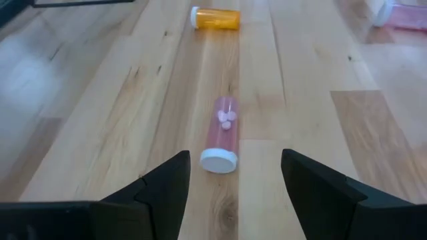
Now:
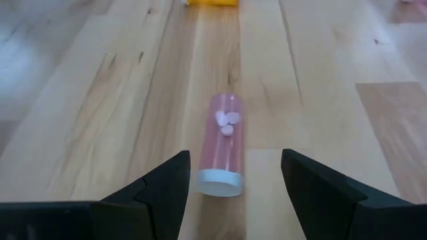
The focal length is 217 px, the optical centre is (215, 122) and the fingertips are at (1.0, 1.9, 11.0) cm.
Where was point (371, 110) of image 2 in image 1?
[341, 111]
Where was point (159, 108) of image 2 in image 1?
[174, 109]
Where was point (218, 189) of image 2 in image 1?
[218, 167]
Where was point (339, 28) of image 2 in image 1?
[321, 47]
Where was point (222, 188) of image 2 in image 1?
[221, 166]
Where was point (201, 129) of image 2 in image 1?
[206, 124]
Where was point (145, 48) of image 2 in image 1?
[162, 63]
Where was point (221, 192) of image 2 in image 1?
[220, 169]
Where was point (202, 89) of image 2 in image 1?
[207, 95]
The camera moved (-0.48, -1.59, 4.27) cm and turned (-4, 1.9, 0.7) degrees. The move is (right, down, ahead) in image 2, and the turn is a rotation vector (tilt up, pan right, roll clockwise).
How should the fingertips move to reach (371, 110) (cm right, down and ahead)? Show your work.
In image 1: (341, 111)
Lens distortion: small
With the camera's turn undone = (341, 111) rotated by (4, -1.9, -0.7) degrees = (332, 95)
Shift in x = 332 - 371 = -39 px
Pixels from centre = 332 - 215 = 117 px
Depth = (focal length * move right - pixels from centre * move ahead) / shift = (217 * (-0.48) - 117 * 4.27) / (-39) = (-104.16 - 499.59) / (-39) = -603.75 / (-39) = 15.5 cm
Right of the camera: about 11.3 cm
Down from the camera: about -0.9 cm
Offset = (right, down, depth) - fingertips = (11.3, -0.9, 15.5) - (1.0, 1.9, 11.0) = (10.3, -2.8, 4.5) cm
Would closing now pinch that exact spot? no
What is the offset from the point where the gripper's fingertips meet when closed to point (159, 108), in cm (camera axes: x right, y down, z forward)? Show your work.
In image 1: (174, 109)
Lens distortion: small
With the camera's turn undone = (174, 109) rotated by (4, -1.9, -0.7) degrees = (166, 94)
Shift in y = 94 - 108 = -14 px
Pixels from centre = 94 - 122 = -28 px
Depth = (focal length * move down - pixels from centre * move ahead) / shift = (217 * (-1.59) - (-28) * 4.27) / (-14) = (-345.03 - (-119.56)) / (-14) = -225.47 / (-14) = 16.1 cm
Right of the camera = (x - centre x) * depth / focal length = (159 - 215) * 16.1 / 217 = -4.2 cm
Down from the camera = (y - centre y) * depth / focal length = (108 - 122) * 16.1 / 217 = -1.0 cm
Offset = (right, down, depth) - fingertips = (-4.2, -1.0, 16.1) - (1.0, 1.9, 11.0) = (-5.2, -2.9, 5.1) cm
Would closing now pinch that exact spot? no
